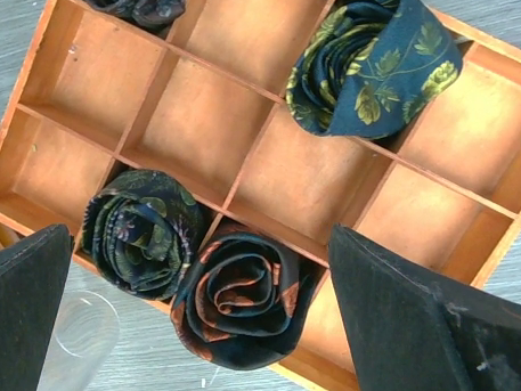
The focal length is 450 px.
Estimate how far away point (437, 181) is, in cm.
30.1
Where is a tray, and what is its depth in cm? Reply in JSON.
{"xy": [112, 97], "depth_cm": 35.6}
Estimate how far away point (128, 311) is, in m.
0.385
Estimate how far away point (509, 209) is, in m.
0.289
